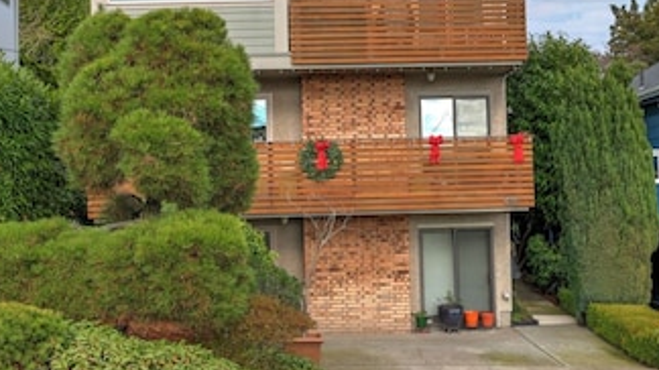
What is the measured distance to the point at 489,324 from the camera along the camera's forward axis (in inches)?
493

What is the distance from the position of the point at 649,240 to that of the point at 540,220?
2.85 metres

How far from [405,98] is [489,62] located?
1.66 meters

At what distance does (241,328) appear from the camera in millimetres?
6223

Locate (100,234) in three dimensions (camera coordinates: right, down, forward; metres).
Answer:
(-1.96, 0.42, 6.47)

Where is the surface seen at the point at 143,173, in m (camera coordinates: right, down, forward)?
(-1.60, -0.10, 6.48)

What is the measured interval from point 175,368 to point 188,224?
1.10 m

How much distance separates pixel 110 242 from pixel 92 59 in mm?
2203

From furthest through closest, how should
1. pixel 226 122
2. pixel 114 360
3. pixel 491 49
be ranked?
pixel 491 49, pixel 226 122, pixel 114 360

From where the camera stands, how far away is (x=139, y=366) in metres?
5.53

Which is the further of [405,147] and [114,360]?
[405,147]

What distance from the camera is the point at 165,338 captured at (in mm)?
6046

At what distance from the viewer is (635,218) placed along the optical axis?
12.3m

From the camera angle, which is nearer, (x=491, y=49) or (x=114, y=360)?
(x=114, y=360)

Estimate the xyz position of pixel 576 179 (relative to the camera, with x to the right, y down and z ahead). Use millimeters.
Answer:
(4231, -91, 12513)

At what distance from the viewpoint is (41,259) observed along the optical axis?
20.9 feet

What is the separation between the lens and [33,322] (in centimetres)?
561

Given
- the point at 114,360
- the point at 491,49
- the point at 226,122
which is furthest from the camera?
the point at 491,49

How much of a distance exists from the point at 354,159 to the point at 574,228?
4017mm

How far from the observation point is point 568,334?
11741 mm

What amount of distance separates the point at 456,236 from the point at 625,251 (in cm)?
282

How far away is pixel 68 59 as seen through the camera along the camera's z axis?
7460 mm

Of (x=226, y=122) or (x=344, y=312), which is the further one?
(x=344, y=312)
